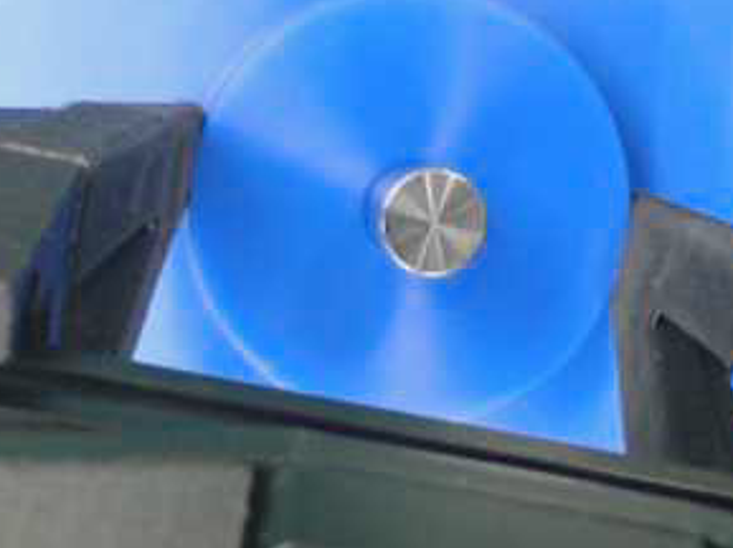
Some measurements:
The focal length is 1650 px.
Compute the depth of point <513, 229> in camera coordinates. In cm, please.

Approximately 19.2 cm

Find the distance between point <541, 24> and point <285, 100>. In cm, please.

Approximately 3.0 cm

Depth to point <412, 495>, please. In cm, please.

Approximately 9.9 cm

